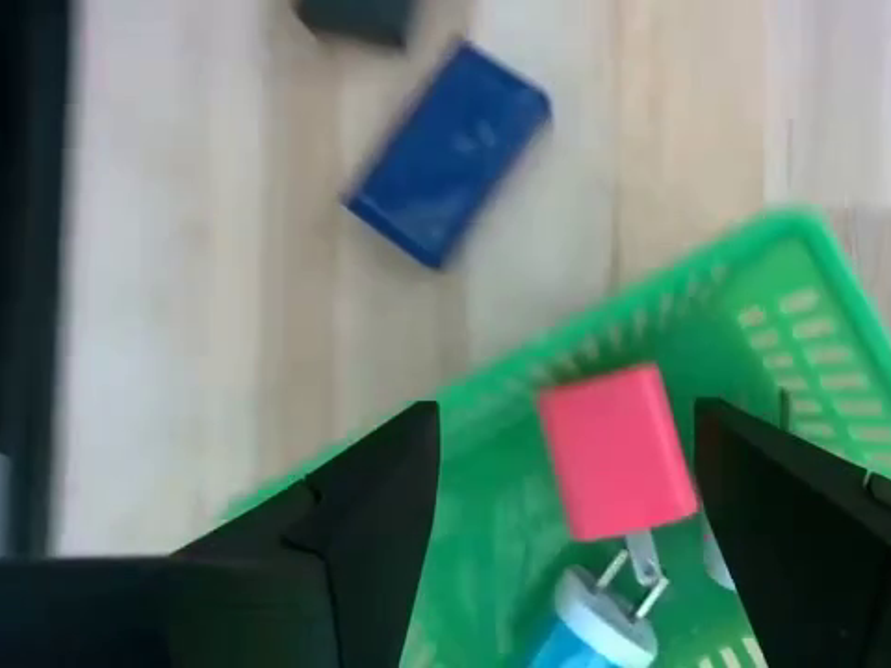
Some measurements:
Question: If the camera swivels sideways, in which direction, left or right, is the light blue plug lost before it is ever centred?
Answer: left

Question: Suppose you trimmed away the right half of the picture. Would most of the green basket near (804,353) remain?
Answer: no

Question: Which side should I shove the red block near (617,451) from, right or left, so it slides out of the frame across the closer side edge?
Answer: left

